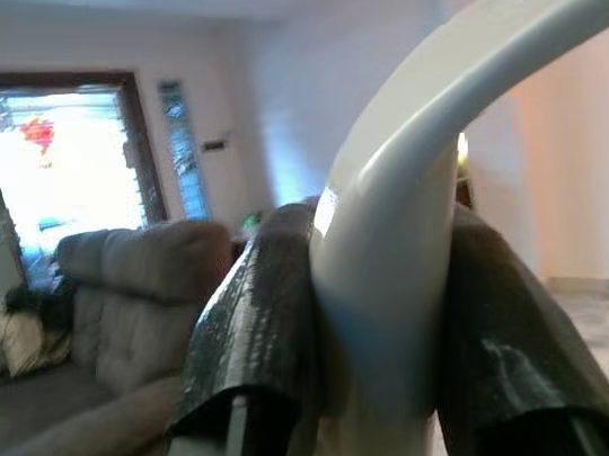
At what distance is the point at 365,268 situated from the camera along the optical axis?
0.200ft

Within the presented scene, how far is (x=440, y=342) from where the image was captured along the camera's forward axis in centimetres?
6.7

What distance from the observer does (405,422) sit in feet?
0.239

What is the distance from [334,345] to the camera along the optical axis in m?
0.067

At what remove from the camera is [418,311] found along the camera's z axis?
6.4cm

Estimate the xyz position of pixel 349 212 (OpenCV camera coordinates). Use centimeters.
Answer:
(0.6, -0.2, 6.0)

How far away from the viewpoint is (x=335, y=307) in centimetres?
6.4

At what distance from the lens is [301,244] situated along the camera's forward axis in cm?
7.1

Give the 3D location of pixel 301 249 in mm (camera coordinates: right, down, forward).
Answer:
(0, 3, 71)

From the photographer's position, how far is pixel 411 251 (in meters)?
0.060

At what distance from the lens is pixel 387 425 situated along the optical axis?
0.238 feet

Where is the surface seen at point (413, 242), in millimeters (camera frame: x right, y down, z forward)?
(14, 2, 60)
